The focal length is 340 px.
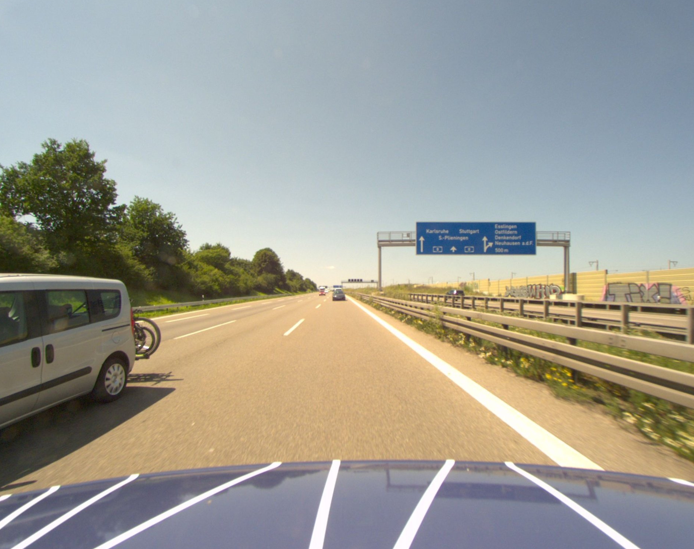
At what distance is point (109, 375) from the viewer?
185 inches

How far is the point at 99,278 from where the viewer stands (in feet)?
94.8

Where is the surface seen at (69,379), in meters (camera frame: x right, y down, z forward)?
(-3.35, 1.27, 3.90)

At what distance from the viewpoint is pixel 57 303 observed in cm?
394

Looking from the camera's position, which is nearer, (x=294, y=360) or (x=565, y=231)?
(x=294, y=360)

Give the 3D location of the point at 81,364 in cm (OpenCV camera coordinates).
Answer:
(-337, 114, 411)

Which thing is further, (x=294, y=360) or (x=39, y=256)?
(x=39, y=256)

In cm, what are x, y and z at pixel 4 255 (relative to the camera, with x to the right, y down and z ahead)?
(-1975, -108, 1886)

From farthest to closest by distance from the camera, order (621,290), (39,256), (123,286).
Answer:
(621,290) > (123,286) > (39,256)

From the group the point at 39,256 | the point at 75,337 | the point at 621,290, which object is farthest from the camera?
the point at 621,290

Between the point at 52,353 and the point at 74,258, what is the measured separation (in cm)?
2627

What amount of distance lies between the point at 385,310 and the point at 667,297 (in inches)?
1047

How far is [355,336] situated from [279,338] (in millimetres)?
2663

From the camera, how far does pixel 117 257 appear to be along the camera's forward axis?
31.1 m

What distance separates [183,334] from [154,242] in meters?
28.3

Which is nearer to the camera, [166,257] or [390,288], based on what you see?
[390,288]

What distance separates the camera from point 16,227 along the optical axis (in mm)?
21650

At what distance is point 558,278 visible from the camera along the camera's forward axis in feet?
147

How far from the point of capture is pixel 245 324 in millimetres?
16866

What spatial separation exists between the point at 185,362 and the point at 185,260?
35139 mm

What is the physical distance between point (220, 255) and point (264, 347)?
169 feet

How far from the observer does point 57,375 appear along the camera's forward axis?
3.72 m

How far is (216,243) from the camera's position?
77038mm
